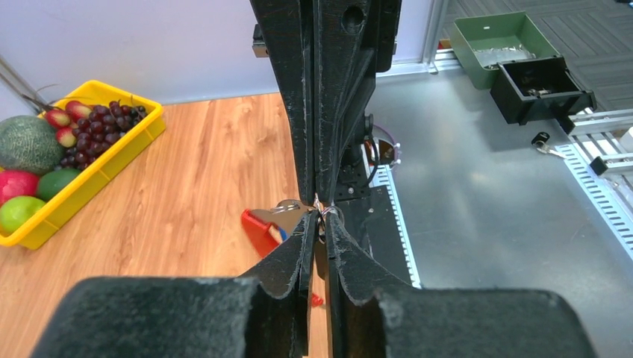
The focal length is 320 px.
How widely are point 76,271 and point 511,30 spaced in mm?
1119

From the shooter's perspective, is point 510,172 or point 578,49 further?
point 578,49

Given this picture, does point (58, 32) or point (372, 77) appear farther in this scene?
point (58, 32)

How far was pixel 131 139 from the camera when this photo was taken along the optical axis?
2.159 ft

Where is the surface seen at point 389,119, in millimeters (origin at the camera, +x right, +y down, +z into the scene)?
(149, -140, 721)

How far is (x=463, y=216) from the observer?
1.866 ft

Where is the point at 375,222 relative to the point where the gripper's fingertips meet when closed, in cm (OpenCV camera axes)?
(9.5, 5.4, 41.9)

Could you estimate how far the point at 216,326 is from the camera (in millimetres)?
31

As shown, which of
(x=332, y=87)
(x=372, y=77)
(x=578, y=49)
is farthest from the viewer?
(x=578, y=49)

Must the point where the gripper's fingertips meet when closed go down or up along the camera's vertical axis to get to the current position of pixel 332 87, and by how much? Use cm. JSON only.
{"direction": "up", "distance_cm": 5.5}

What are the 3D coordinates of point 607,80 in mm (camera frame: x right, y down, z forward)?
(1772, -635, 1986)

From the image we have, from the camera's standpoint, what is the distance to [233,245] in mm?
564

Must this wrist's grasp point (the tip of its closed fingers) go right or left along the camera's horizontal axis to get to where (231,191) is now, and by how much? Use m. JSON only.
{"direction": "left", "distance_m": 0.176}

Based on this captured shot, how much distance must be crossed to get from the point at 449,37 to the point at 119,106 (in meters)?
0.81

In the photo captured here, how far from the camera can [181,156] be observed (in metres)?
0.70

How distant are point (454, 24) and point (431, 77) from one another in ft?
0.51

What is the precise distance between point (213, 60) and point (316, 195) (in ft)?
2.48

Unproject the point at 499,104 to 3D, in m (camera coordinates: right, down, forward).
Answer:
(0.394, -0.173, 0.714)

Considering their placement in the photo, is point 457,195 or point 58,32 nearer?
point 457,195

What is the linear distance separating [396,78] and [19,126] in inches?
31.51

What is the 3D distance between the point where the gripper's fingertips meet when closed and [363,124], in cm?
40.2

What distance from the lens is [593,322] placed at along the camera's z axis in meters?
0.46

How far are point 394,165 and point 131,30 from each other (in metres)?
0.65

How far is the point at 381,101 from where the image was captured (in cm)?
75.9

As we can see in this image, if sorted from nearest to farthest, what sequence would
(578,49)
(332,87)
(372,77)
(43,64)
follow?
(332,87) → (372,77) → (43,64) → (578,49)

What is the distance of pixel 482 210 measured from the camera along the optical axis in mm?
573

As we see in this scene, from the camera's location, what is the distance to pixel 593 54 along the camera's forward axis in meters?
2.15
